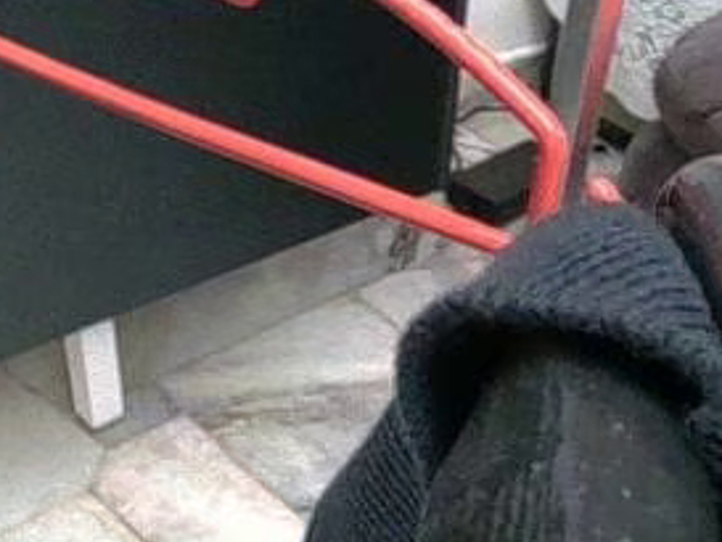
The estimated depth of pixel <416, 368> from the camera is 69 mm.
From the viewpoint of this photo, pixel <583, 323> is 61 mm away.
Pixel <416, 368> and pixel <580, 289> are 12 mm apart.
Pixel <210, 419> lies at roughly 1200 mm from the camera.
